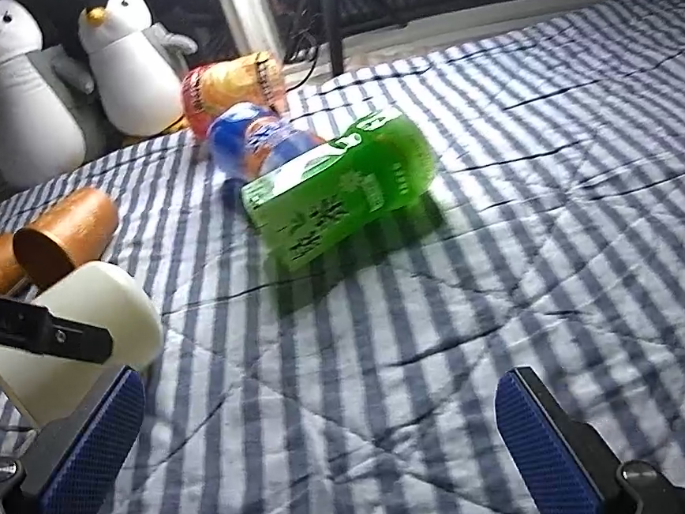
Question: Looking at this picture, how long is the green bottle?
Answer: about 12 cm

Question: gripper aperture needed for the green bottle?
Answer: about 6 cm

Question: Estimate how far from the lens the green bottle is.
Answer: about 30 cm

